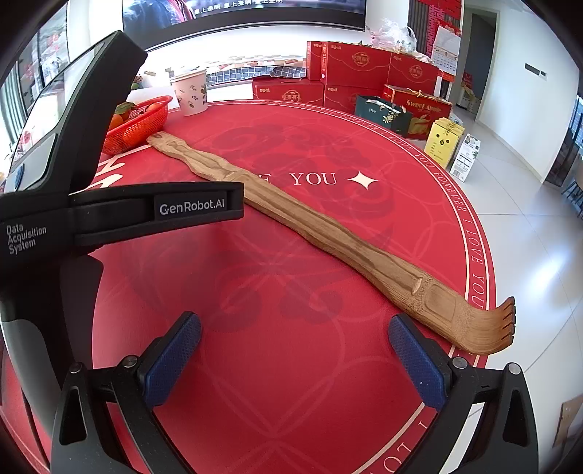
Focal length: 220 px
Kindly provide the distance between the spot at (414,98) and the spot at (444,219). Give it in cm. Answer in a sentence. It comes to 132.9 cm.
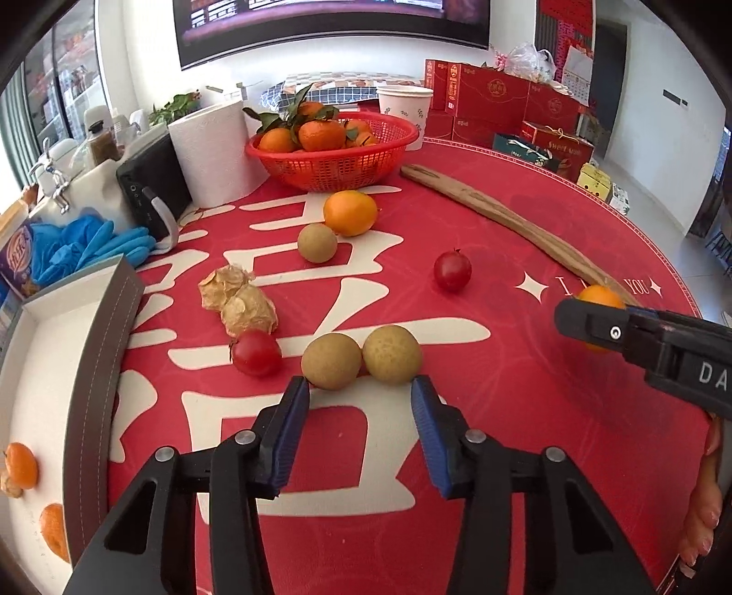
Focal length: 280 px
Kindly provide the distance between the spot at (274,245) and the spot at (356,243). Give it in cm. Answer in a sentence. It comes to 6.0 cm.
